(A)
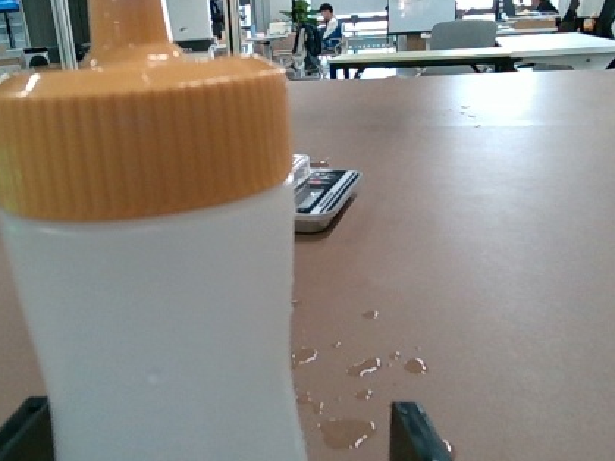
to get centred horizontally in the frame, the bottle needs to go right.
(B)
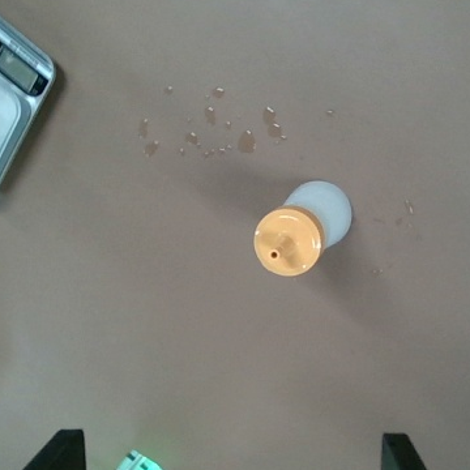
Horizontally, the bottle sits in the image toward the right.
